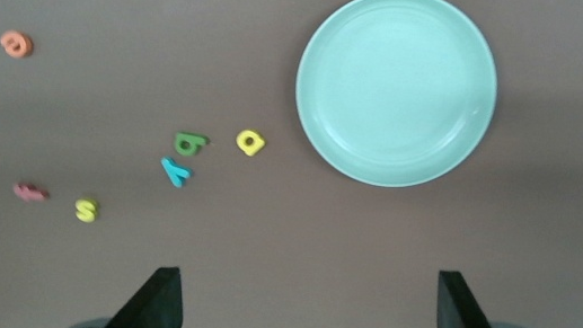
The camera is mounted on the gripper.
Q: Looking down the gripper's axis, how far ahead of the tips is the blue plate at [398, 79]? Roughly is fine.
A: Approx. 30 cm.
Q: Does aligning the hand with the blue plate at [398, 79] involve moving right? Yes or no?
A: Yes.
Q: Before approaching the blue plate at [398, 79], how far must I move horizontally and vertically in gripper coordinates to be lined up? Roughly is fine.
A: 7 cm right, 7 cm up.
